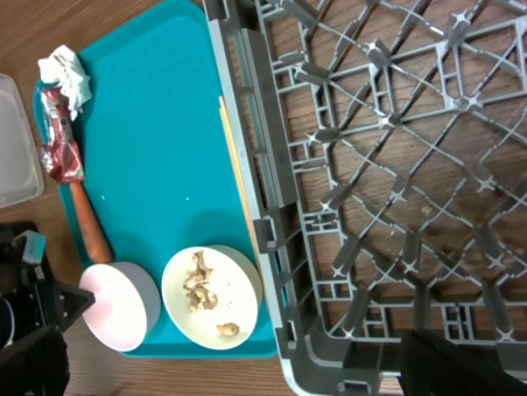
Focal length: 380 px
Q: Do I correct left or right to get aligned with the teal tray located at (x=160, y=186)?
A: left
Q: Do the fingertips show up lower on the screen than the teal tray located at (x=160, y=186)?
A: yes
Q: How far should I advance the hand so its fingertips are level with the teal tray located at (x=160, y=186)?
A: 14.7 in
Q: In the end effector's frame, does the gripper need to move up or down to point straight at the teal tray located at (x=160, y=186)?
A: down
